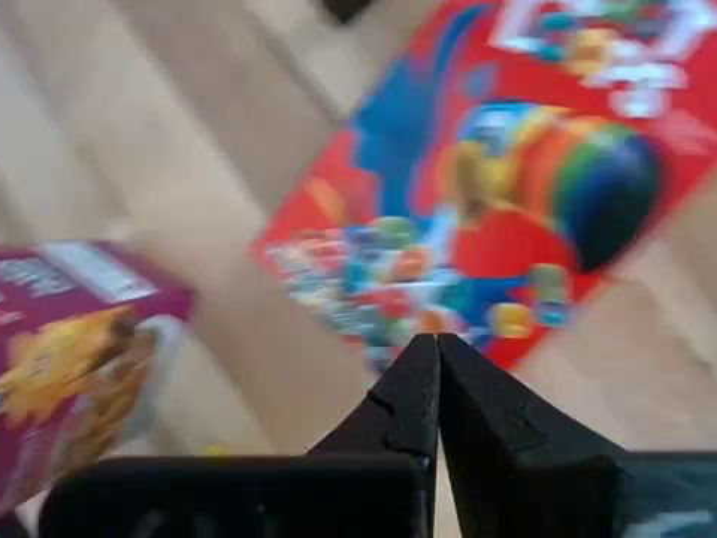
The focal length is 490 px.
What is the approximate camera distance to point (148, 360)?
0.188 m

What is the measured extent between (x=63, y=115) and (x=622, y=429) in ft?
0.800

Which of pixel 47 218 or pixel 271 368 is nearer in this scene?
pixel 271 368

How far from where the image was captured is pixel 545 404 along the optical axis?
0.068m

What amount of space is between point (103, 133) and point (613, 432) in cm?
22.1

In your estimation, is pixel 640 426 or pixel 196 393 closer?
pixel 640 426

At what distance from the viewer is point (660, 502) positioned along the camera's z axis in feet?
0.109

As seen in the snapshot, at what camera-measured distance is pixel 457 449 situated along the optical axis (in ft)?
0.266

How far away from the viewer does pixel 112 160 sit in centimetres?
20.2

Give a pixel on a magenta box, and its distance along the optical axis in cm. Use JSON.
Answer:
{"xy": [29, 359], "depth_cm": 13.3}

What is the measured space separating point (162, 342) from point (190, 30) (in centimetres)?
11.8

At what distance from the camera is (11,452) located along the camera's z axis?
146 mm

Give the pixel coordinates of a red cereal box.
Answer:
(535, 178)

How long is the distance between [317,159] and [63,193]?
0.116m

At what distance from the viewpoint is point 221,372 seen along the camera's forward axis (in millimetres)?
196

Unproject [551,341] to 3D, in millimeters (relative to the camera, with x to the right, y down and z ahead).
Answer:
(64, 24, 155)

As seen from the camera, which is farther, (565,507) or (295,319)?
(295,319)

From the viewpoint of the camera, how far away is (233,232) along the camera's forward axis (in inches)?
7.38

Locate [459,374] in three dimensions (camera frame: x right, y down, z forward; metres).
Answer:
(0.017, 0.018, 0.081)
